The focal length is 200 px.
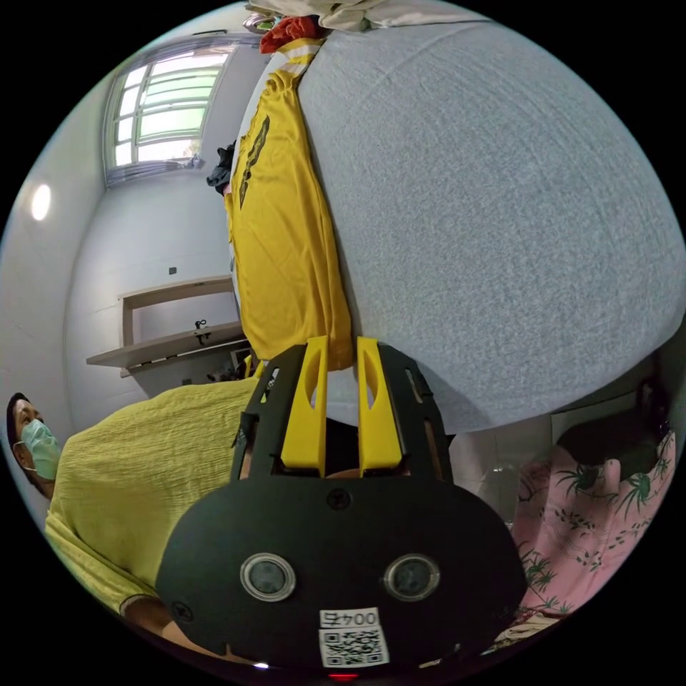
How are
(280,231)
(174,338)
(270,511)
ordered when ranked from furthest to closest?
(174,338) > (280,231) > (270,511)

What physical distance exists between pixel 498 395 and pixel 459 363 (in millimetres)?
34

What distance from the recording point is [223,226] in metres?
2.44

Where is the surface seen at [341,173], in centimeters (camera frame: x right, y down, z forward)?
(-0.3, -18.7, 16.3)

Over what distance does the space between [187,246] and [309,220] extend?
3.31 metres

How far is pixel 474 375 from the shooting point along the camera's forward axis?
0.11 m

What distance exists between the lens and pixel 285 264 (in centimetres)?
30.3

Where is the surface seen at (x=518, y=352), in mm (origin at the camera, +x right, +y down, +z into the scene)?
(100, 2, 88)

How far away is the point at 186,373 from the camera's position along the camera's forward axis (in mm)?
2031

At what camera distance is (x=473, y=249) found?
0.10 meters

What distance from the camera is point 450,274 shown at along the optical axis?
114 mm

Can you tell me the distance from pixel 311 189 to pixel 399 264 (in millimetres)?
167

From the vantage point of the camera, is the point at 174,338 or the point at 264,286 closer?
the point at 264,286

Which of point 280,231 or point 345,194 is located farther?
point 280,231

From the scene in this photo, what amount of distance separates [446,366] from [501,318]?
51mm

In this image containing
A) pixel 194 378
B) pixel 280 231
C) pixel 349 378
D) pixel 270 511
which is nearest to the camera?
pixel 270 511

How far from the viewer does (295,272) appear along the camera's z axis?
278 mm

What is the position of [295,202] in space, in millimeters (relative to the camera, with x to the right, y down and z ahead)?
(-71, -214, 240)

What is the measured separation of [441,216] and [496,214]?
0.122ft

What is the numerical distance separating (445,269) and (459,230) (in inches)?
1.08

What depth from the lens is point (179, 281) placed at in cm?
204.5

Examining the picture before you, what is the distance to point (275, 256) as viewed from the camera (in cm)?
33.1

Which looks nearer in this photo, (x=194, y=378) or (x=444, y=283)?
(x=444, y=283)
